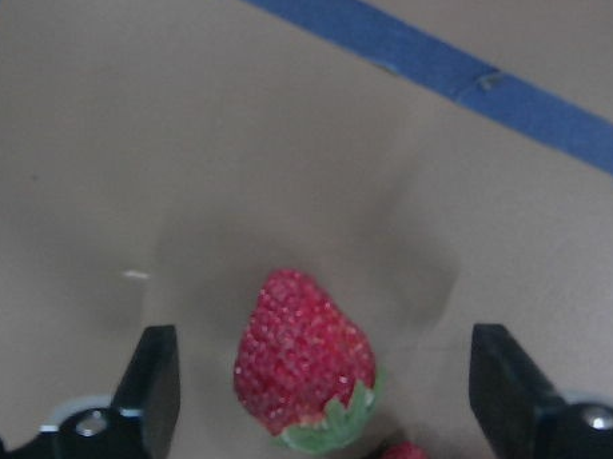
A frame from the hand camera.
distance camera the surface at (152, 275) 14.7 centimeters
I need the actual distance from the surface at (460, 407) to the surface at (502, 27), not the on-screen one. 9.9 centimeters
Which one's nearer, the surface at (183, 368) or the surface at (502, 27)? The surface at (502, 27)
Relative to the camera, is the surface at (331, 174) nearer than the surface at (460, 407)? (yes/no) Yes
